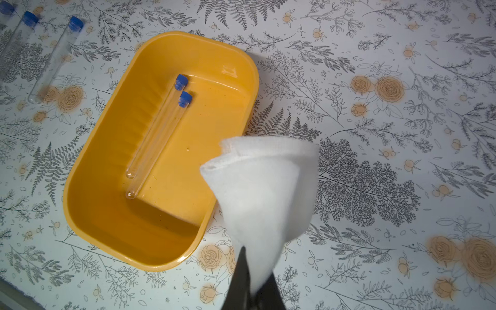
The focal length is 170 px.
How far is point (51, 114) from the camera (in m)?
0.284
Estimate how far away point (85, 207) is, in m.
0.195
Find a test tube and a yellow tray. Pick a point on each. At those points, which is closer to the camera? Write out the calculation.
Test tube: at (174, 110), depth: about 26.8 cm
Yellow tray: at (152, 238), depth: about 20.9 cm
Depths: 20.9 < 26.8
Closer to the camera: yellow tray
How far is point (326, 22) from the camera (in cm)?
28.5
